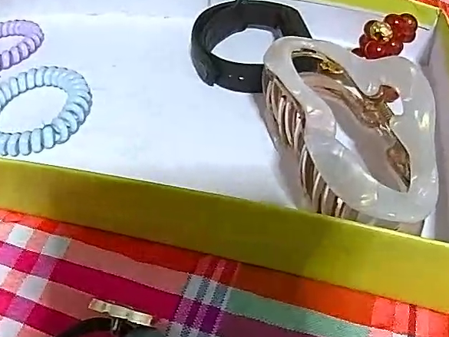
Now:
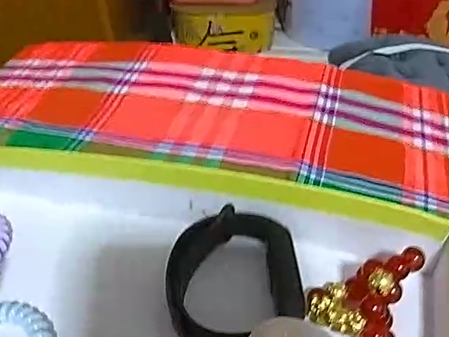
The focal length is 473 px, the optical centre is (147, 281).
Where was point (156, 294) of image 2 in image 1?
[183, 56]
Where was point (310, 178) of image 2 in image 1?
out of view
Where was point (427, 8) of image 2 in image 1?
out of view
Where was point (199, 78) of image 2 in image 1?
out of view
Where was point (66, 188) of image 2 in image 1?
out of view
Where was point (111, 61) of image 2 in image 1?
out of view
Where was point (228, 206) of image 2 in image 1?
out of view
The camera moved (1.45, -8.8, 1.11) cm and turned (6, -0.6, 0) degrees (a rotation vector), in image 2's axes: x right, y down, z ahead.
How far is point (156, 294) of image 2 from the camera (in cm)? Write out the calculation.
In image 1: (183, 56)
Lens distortion: too large to triangulate
Depth ≈ 20.2 cm
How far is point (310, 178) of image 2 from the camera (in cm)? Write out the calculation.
In image 1: out of view, so can't triangulate
Depth ≈ 23.6 cm
